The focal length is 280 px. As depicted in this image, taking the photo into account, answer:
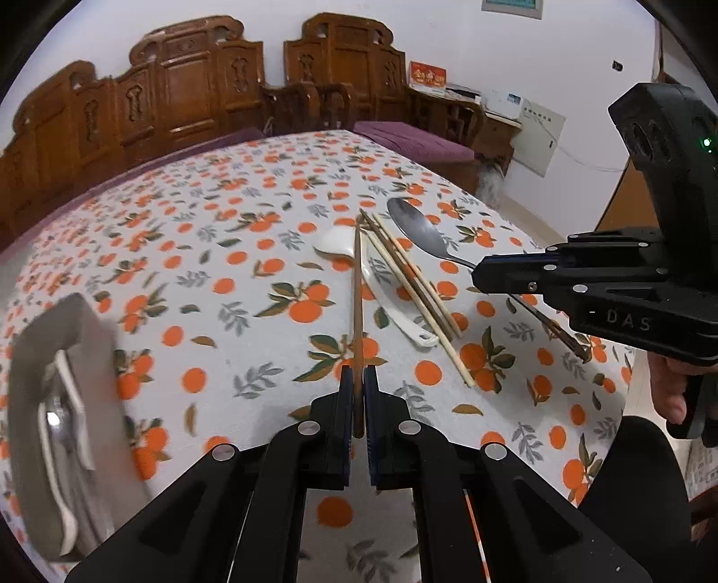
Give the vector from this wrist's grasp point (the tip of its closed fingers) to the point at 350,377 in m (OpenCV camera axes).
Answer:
(-0.003, -0.005, -0.019)

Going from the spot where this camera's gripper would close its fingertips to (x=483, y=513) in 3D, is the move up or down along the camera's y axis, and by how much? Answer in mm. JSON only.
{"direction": "down", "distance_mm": 20}

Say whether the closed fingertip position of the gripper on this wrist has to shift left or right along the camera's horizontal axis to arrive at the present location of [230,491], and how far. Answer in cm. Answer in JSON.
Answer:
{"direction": "left", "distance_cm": 3.4}

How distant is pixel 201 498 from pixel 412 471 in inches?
2.31

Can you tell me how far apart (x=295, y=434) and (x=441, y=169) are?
112.4 centimetres

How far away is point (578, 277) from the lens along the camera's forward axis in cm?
9.2

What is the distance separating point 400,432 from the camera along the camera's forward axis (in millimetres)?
78

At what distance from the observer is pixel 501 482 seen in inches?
2.11

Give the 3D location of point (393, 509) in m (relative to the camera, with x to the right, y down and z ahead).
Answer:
(0.021, 0.123, 0.131)

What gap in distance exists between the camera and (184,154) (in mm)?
799

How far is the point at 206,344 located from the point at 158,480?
11.5 cm

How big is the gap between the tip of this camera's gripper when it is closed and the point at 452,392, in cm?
9.5

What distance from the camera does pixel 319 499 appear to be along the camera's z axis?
13.3 cm

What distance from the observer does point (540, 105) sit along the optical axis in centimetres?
102.8

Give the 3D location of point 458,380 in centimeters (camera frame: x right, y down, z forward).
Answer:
(7.6, 5.7, 19.5)

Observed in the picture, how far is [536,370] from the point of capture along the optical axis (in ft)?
0.673

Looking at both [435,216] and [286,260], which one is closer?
[286,260]

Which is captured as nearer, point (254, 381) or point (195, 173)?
point (254, 381)

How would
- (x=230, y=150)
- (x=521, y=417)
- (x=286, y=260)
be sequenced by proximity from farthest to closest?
(x=230, y=150) > (x=286, y=260) > (x=521, y=417)

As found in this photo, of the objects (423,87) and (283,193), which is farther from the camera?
(423,87)

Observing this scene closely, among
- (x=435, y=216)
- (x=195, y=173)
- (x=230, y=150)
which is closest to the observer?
(x=435, y=216)

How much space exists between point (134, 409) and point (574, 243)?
0.322 m

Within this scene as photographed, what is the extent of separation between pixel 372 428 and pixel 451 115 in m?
1.456

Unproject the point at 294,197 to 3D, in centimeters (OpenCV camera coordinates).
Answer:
(-8.8, -14.9, 35.4)

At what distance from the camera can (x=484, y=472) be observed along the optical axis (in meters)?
0.060

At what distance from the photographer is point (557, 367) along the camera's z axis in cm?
20.8

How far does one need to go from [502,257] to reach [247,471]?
0.164 m
